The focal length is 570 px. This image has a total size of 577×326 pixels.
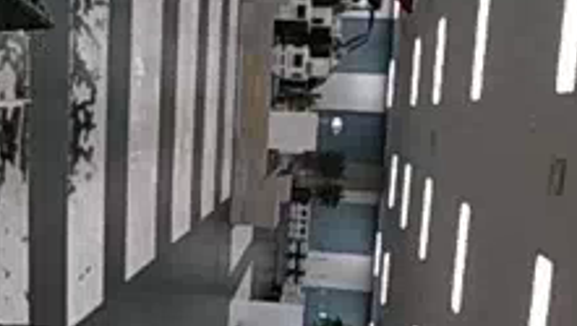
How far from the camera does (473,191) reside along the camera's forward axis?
245.90 inches

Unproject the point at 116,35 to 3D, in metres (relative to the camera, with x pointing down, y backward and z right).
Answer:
(-0.652, -2.852, -0.879)

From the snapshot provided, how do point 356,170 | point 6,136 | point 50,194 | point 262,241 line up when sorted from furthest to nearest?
point 356,170, point 262,241, point 50,194, point 6,136

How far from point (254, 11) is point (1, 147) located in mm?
5470

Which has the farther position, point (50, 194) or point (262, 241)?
point (262, 241)

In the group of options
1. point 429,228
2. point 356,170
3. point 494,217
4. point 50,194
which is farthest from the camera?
point 356,170

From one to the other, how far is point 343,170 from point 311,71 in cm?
517.8

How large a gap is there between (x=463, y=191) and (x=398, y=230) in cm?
514.7

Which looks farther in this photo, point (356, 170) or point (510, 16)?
point (356, 170)

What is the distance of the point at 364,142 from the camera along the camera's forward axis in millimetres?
14487

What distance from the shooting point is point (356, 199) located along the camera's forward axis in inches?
574.84

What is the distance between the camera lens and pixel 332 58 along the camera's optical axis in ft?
33.37

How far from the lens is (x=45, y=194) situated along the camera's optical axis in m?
2.23

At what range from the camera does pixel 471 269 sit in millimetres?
6075

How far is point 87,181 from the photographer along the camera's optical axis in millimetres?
2616

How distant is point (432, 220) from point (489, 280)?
3.02 metres

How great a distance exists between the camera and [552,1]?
439.0 centimetres

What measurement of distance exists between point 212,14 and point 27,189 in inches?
130.13

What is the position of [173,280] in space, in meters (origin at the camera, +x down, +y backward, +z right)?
(0.898, -4.253, -0.877)

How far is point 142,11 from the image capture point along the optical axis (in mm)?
3243

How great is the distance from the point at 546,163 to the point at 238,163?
360.6cm

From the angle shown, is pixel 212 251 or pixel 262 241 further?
pixel 262 241

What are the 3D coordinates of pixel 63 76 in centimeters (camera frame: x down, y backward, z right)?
(-36.1, -232.3, -94.0)
